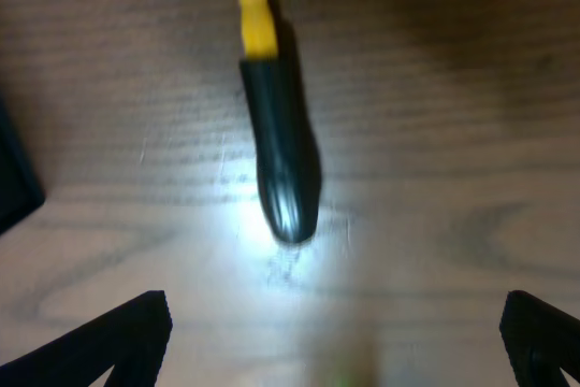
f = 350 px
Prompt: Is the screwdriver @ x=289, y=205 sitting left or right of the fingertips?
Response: Pretty sure it's left.

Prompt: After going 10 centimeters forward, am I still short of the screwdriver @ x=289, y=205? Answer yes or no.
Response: No

